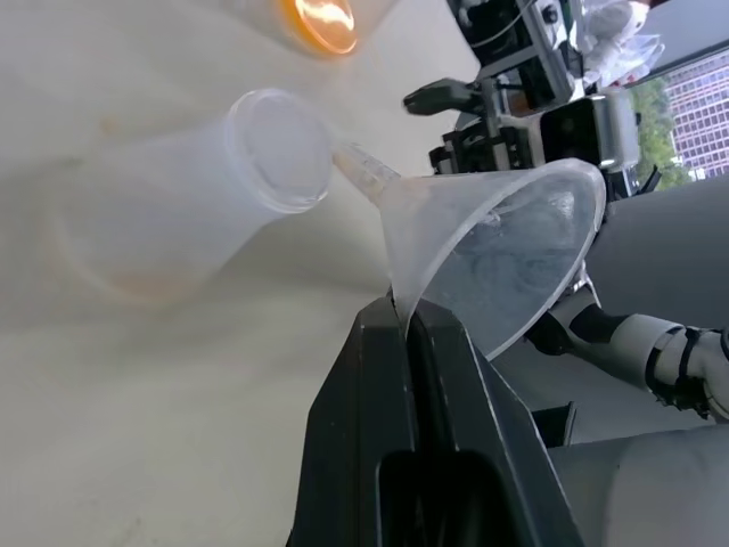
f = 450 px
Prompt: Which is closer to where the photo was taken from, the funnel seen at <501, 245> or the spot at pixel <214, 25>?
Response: the funnel seen at <501, 245>

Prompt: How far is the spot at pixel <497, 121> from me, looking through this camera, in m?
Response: 0.292 m

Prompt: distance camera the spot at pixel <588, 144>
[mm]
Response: 262 mm

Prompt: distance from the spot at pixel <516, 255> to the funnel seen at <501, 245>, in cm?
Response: 0.5 cm

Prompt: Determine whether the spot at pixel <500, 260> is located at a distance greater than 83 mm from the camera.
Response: yes

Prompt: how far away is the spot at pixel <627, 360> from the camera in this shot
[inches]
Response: 15.4 in

